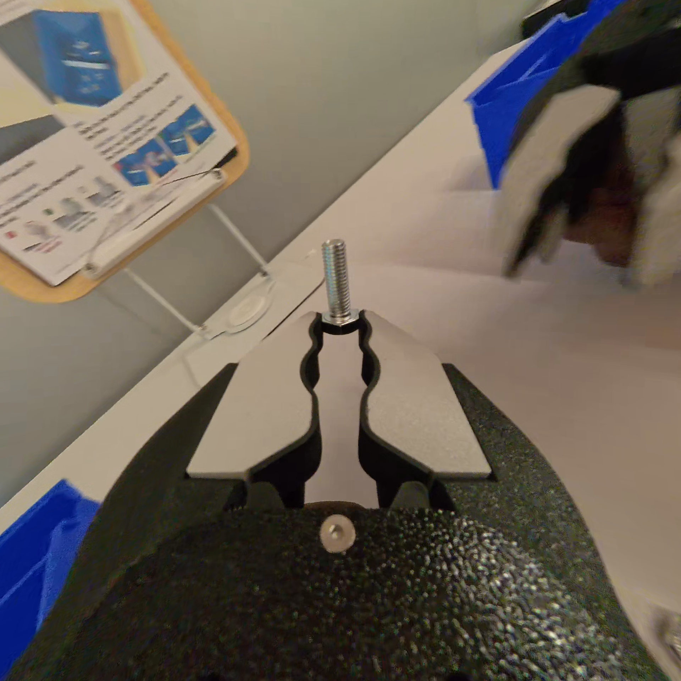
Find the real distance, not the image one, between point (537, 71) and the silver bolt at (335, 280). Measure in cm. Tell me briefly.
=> Around 44.3 cm.
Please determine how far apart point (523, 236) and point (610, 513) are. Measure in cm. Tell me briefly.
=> Approximately 12.6 cm.
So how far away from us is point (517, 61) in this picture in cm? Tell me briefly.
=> Estimated at 31.3 cm.
